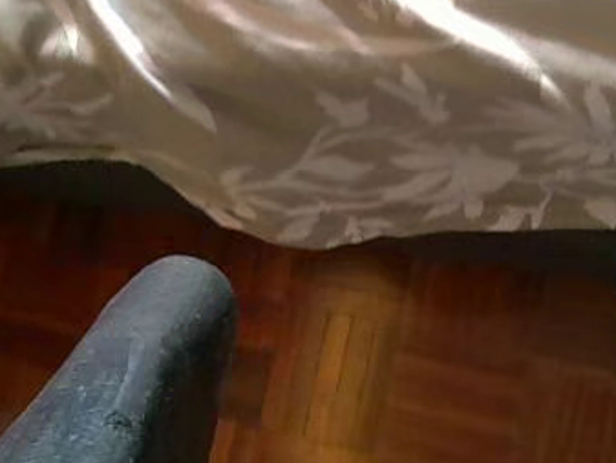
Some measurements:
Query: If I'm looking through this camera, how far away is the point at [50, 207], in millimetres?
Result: Around 911 mm.
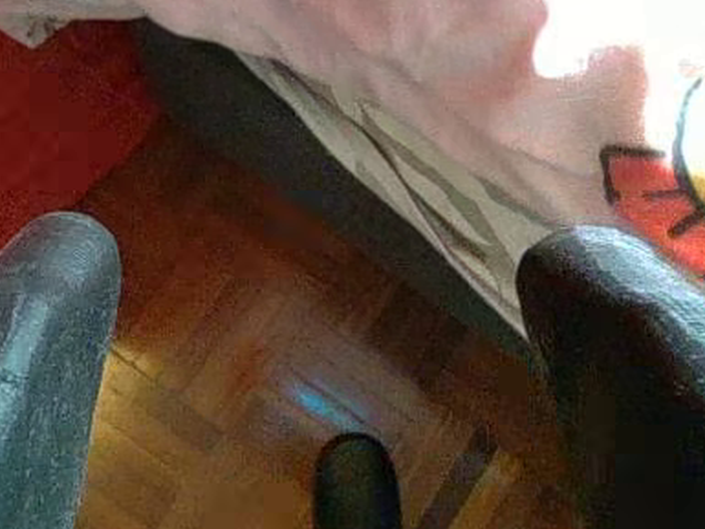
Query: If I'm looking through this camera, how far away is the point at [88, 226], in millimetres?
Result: Around 95 mm.
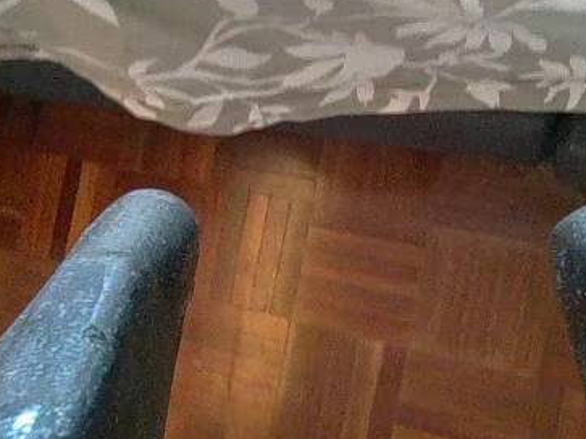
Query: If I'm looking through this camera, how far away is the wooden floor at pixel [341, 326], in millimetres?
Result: Around 709 mm.
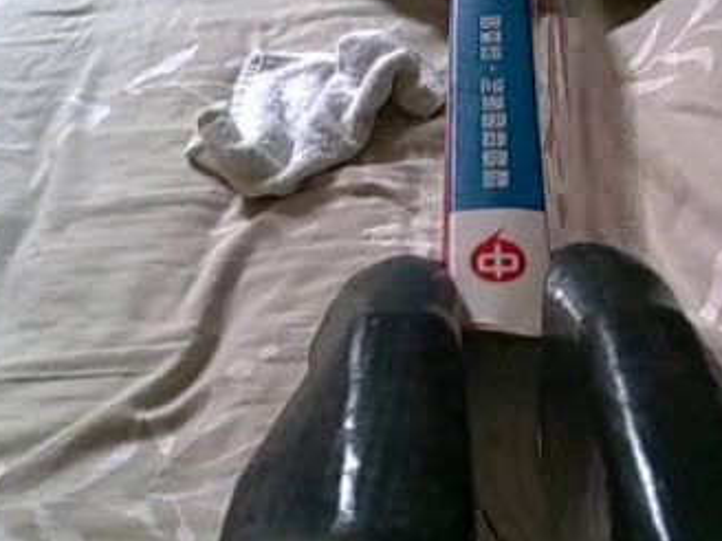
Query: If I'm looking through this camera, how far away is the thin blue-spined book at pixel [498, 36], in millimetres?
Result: Around 126 mm.
